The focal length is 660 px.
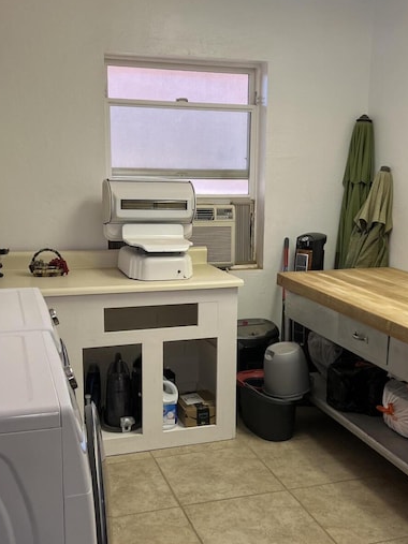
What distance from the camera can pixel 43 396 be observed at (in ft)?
4.35

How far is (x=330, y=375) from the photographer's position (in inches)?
132

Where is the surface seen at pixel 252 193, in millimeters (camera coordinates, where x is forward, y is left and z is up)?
(4142, -308, 491)

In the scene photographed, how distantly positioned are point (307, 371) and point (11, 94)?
7.03ft

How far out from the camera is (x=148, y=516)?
107 inches

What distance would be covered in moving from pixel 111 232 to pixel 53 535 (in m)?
2.24

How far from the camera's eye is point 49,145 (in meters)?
3.65

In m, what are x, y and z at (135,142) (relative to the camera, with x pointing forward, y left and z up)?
(3.87, 0.39, 0.75)

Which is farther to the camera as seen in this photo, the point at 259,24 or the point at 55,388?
the point at 259,24

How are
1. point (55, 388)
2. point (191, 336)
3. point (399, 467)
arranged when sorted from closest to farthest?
point (55, 388)
point (399, 467)
point (191, 336)

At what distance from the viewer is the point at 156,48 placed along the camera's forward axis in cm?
372

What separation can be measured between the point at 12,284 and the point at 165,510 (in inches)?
50.3

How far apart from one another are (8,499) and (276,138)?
123 inches

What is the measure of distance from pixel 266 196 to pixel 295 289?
2.50 feet

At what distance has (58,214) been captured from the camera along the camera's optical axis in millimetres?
3714

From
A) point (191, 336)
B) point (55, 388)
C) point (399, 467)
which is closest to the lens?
point (55, 388)

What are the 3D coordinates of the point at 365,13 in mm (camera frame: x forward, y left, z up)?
(4060, -996, 1592)

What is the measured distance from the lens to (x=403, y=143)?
3.83 m

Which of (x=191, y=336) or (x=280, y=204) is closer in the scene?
(x=191, y=336)

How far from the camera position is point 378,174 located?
3957 mm

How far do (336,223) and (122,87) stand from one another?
1.57 meters

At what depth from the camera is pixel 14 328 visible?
1817 millimetres

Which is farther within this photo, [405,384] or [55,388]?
[405,384]
